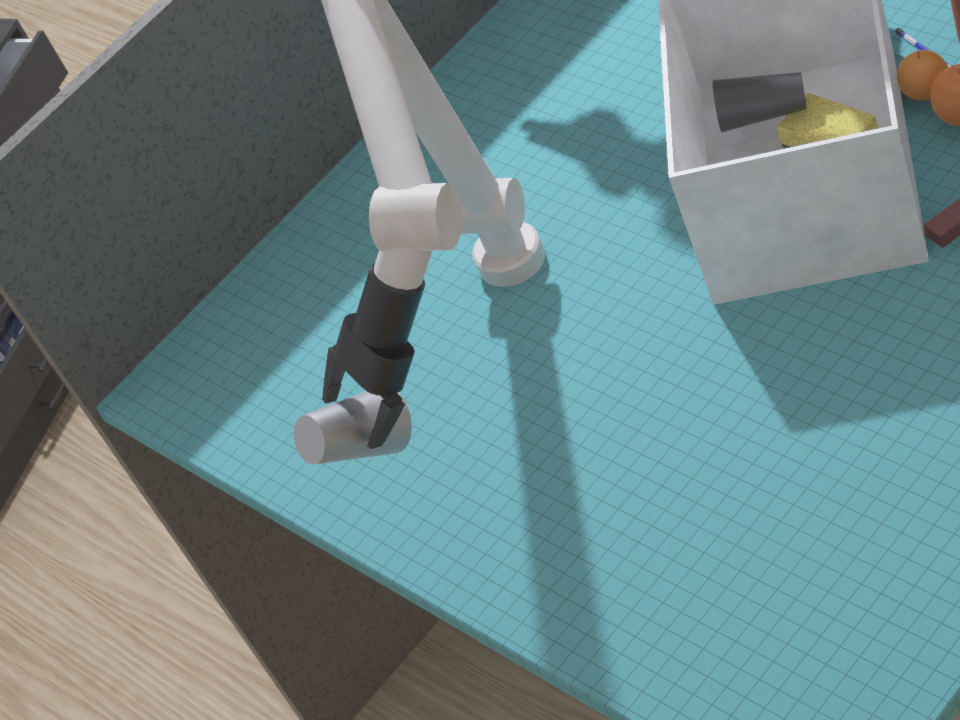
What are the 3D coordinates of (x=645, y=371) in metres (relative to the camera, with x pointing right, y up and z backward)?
(0.197, -0.014, -2.555)

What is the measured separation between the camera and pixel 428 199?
212.5 centimetres

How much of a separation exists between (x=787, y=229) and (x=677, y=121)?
0.621ft

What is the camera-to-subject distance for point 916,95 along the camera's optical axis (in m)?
2.679

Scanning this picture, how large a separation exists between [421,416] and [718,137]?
542 mm

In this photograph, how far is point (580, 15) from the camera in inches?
119.17

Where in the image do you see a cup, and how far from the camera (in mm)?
[348, 431], 2270 mm

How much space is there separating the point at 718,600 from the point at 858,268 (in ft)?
1.553

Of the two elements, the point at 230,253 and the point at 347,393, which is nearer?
the point at 347,393

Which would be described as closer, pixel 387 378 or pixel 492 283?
pixel 387 378

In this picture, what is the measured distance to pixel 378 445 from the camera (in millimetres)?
2279

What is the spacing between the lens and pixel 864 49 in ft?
9.096

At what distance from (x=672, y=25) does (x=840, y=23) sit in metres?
0.228

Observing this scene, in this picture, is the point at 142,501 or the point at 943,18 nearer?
the point at 943,18

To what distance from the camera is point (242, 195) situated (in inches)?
113.02

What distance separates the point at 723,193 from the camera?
245.2cm

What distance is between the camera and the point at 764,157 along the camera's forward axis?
2.409 meters

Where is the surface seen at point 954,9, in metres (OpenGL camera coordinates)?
(0.597, 0.441, -2.705)
